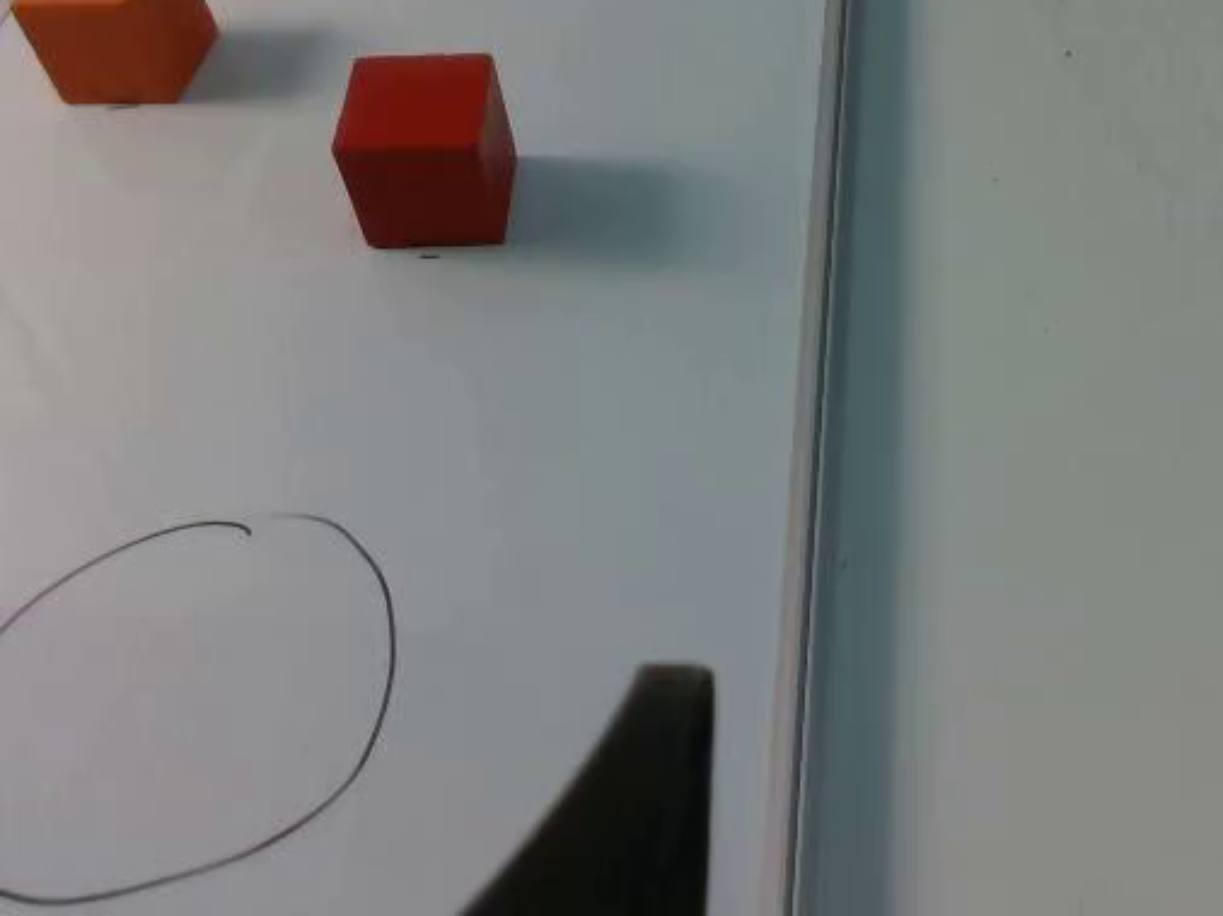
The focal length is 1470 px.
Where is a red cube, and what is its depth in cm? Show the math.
Position in the image: (429, 148)
Opposite edges: (419, 57), (426, 245)
Size in pixels = sqrt((426 - 419)^2 + (245 - 57)^2) = 188 px
Actual size: about 6.7 cm
Distance = focal length * actual size / size in pixels = 1470 * 6.7 / 188 = 52.4 cm
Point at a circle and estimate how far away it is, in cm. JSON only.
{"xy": [182, 714], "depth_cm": 42.8}
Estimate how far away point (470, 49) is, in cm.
62.3
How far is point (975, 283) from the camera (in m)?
0.52
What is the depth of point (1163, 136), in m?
0.56
